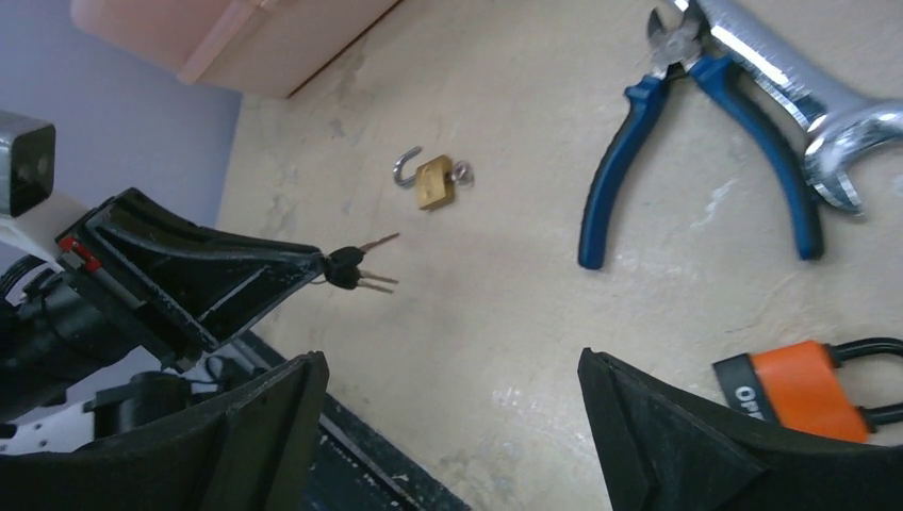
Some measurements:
[request] If something is placed just right of the pliers at <682, 59> in the picture, is it on the side of the pliers at <682, 59> that faces the wrench at <848, 121>?
[reply] Yes.
[request] Moving a pointer leftward across the image, is the wrench at <848, 121> reached after the pliers at <682, 59>?
[reply] No.
[request] Scanning this photo from bottom to top, which do you reach first, the pliers at <682, 59> or the padlock at <778, 383>?
[reply] The padlock.
[request] Imagine wiping the image blank with a sideways stroke beginning at the right border. Does the padlock at <778, 383> vanish ahead of the centre point?
[reply] Yes.
